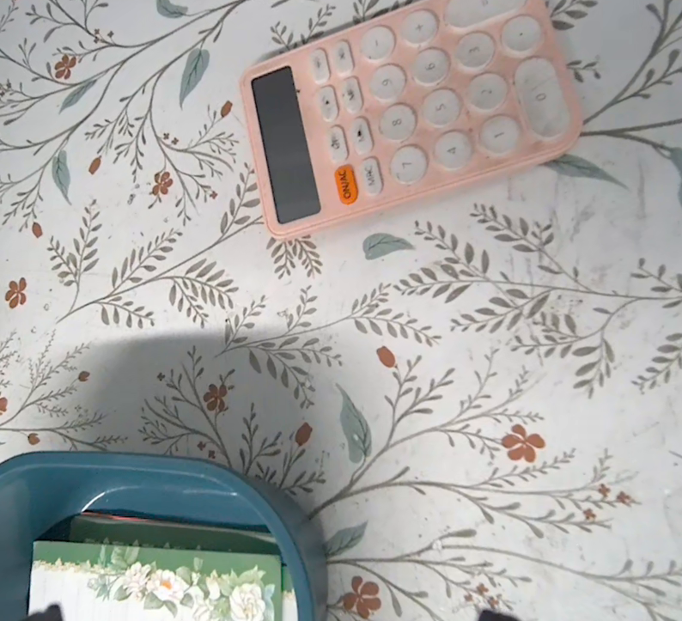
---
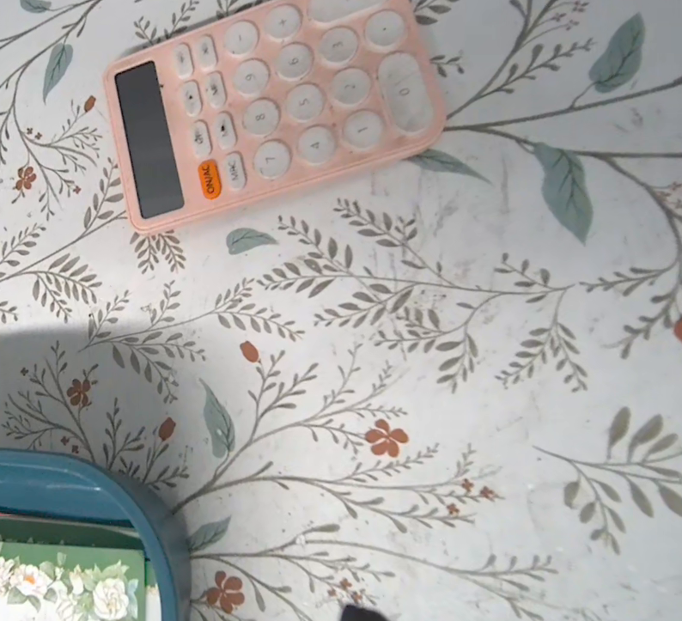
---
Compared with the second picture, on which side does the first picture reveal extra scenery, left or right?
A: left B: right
A
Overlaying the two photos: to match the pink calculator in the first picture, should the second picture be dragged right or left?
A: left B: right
B
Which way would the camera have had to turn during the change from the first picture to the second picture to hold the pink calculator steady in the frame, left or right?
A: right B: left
B
